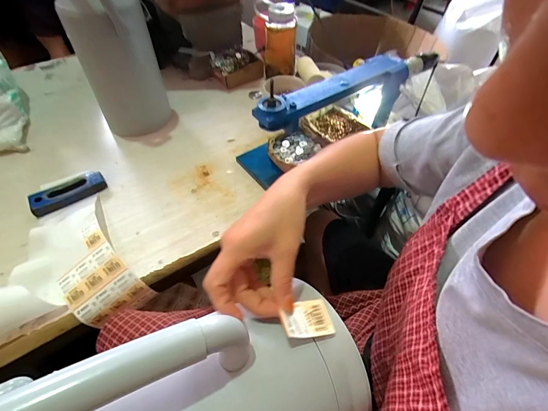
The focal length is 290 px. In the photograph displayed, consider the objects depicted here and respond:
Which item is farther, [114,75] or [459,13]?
[459,13]

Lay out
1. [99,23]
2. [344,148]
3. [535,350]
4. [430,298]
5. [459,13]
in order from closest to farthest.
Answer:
[535,350] < [430,298] < [344,148] < [99,23] < [459,13]

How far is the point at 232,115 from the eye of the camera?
2.655 feet

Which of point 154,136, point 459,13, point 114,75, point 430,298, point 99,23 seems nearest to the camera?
point 430,298

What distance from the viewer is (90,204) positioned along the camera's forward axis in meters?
0.54

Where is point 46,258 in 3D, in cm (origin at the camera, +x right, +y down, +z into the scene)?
(-39.0, 9.0, 49.0)

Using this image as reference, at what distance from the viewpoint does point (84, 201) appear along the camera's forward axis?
0.57 m

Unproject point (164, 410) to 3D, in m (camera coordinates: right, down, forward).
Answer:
(-0.081, 0.149, 0.216)

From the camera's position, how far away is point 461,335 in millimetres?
210

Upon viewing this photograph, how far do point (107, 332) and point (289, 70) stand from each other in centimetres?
82.5

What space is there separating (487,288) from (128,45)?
692mm

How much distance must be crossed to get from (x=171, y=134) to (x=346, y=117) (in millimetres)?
445

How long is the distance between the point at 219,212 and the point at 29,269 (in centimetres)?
33.4

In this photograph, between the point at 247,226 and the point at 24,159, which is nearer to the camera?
the point at 247,226

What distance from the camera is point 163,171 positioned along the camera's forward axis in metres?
0.66

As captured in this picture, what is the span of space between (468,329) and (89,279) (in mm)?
494

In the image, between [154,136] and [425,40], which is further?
[425,40]

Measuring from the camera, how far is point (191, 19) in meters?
0.76

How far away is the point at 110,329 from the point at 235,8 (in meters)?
0.91

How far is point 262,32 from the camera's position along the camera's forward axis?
91.9 centimetres

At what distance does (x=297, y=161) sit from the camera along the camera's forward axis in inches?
25.37

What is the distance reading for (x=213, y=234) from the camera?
0.55 meters

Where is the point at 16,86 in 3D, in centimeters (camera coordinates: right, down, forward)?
(-70.2, -32.5, 76.0)
